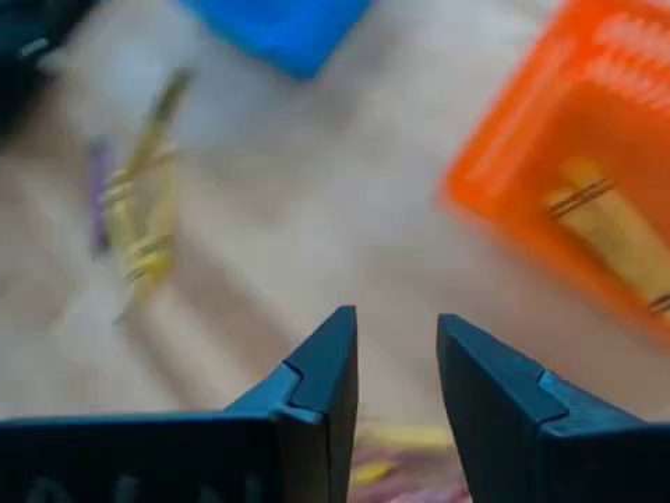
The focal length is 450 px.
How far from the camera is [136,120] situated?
34.4 cm

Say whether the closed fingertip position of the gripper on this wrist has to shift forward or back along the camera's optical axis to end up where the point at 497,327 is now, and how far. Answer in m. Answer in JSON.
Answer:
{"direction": "forward", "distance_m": 0.116}

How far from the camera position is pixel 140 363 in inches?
11.89

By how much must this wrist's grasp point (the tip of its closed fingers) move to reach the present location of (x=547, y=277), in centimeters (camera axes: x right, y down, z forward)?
(8.9, -0.6, 11.1)

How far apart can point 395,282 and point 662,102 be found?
0.513 ft

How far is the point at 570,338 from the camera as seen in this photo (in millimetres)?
210

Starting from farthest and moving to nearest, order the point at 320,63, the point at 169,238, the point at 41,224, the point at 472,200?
the point at 41,224 → the point at 169,238 → the point at 320,63 → the point at 472,200

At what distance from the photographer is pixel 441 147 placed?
0.828 feet

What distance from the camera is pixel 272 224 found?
0.932 ft

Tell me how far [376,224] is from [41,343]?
0.261 m

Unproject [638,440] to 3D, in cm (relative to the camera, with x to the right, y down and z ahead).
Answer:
(2.8, 1.8, 4.0)

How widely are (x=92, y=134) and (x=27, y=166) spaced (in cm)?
7.0

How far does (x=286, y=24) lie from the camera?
23.7cm

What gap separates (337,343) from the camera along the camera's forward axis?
8.5cm

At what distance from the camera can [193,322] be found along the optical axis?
0.293 meters

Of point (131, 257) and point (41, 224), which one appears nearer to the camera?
point (131, 257)

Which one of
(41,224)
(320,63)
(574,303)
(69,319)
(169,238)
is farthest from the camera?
(41,224)

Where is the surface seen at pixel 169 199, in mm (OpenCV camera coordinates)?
(-112, -36, 316)

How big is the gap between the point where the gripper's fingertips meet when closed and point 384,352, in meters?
0.140

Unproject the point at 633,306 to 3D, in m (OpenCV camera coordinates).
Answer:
(0.136, 0.025, 0.197)

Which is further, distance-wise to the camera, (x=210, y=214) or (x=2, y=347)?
(x=2, y=347)

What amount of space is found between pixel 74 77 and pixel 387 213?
0.295 m

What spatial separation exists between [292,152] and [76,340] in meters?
0.201

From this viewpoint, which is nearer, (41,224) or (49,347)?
(49,347)

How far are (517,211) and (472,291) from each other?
1.86 inches

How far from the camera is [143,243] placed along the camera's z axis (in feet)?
1.031

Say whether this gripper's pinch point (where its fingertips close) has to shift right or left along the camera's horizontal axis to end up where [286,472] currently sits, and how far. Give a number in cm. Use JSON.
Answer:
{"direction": "left", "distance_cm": 2.2}
